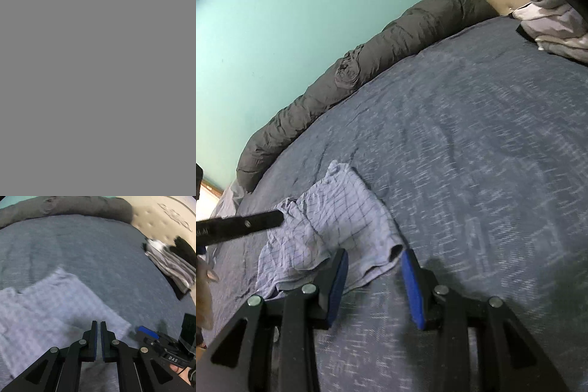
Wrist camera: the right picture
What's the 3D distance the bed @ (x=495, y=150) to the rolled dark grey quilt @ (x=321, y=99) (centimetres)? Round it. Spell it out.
eighty-five centimetres

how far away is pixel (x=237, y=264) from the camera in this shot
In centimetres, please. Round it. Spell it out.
forty-three centimetres

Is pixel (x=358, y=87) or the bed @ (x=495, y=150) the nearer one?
the bed @ (x=495, y=150)

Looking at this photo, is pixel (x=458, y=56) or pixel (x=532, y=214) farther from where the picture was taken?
pixel (x=458, y=56)

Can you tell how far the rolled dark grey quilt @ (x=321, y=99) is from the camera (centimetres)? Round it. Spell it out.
seventy-six centimetres

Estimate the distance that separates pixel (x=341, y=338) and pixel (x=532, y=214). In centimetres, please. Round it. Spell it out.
nineteen centimetres

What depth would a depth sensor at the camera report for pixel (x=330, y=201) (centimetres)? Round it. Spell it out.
twenty-seven centimetres

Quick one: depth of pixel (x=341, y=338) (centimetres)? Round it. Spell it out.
thirteen centimetres

